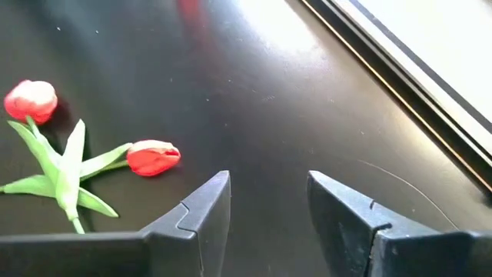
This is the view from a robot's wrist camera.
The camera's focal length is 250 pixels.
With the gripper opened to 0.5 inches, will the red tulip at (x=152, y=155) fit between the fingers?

No

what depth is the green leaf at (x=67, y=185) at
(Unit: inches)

8.7 inches

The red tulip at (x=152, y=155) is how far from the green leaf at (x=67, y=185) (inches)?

3.1 inches

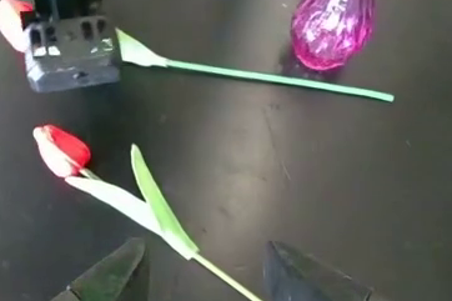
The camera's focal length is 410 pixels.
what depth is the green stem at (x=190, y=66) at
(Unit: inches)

13.5 inches

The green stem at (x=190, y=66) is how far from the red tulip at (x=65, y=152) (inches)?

5.1 inches

